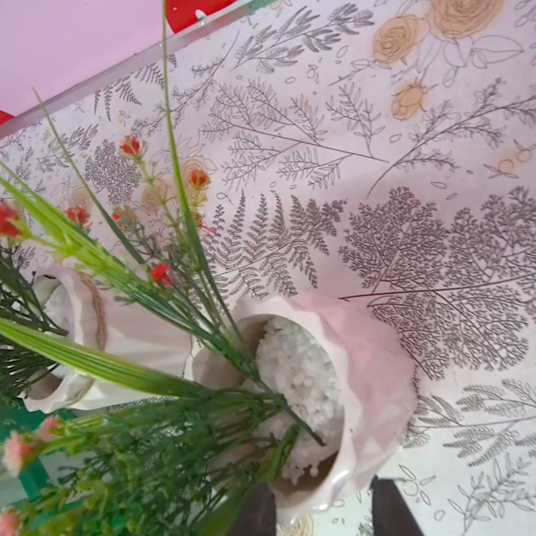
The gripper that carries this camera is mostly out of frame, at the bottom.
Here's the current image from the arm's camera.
Does the end effector need a leftward or rightward shift to align with the pink-flowered pot @ (368, 385)?
=> Right
Tell me whether the jaws would still fall short of the pink-flowered pot @ (368, 385) once pushed 74 millimeters along their axis. (Y/N)
=> N
